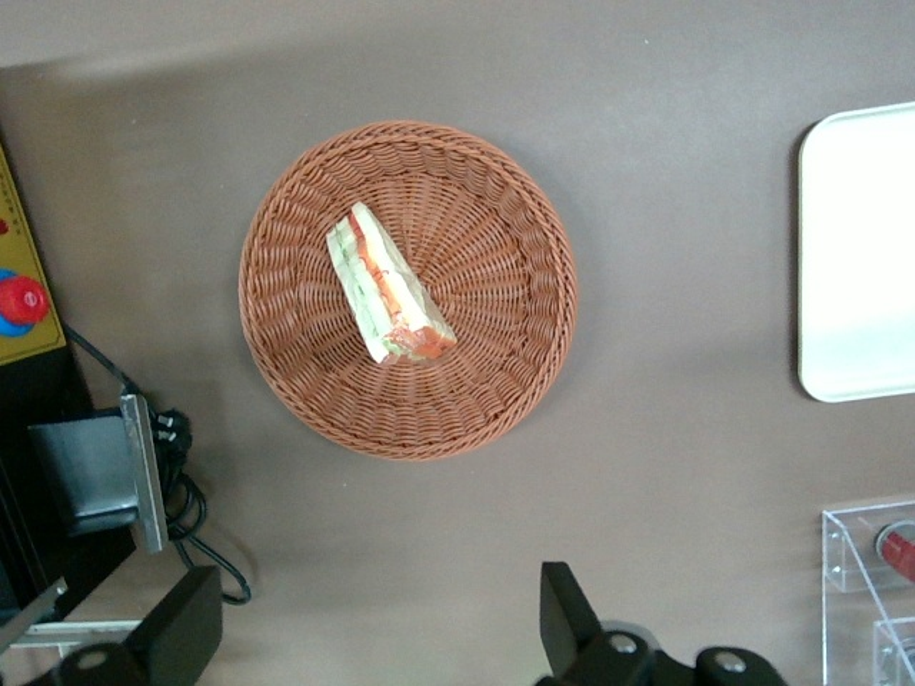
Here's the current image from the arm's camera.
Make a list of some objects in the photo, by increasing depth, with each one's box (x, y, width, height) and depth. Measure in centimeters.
1. wrapped sandwich: [326, 203, 130, 160], 41.4 cm
2. yellow emergency stop box: [0, 147, 66, 219], 49.2 cm
3. brown wicker basket: [239, 121, 339, 339], 50.6 cm
4. white tray: [799, 103, 116, 299], 51.3 cm
5. clear acrylic box: [822, 497, 93, 189], 60.0 cm

